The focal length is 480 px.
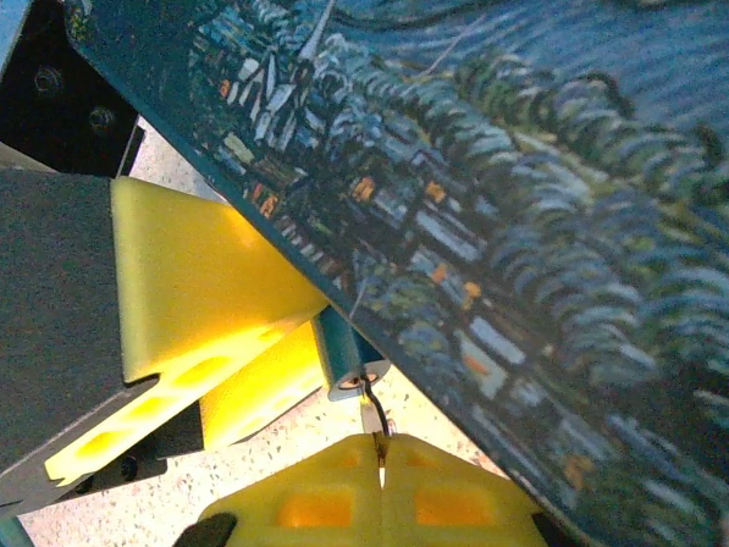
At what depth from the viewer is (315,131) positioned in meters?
0.065

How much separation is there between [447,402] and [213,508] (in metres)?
0.038

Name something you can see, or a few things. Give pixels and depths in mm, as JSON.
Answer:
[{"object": "single painted box", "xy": [570, 206], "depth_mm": 46}]

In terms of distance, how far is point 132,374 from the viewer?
7.1cm

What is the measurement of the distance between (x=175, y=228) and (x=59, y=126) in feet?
0.277

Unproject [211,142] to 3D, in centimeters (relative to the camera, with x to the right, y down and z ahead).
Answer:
(-2.5, -2.1, 7.8)

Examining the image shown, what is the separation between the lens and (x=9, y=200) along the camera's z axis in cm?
8.1

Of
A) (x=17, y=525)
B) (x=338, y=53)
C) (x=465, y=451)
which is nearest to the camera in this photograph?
(x=338, y=53)

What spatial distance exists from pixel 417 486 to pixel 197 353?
0.131 feet

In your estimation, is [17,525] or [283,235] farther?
[17,525]

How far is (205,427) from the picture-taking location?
134 mm

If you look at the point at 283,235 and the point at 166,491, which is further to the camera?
the point at 166,491

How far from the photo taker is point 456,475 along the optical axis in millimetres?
73

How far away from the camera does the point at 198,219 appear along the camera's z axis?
0.084m

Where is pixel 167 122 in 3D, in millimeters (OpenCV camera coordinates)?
(-35, -27, 86)

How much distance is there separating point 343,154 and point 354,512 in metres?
0.048

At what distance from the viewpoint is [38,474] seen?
80 mm

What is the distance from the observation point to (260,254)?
3.47 inches
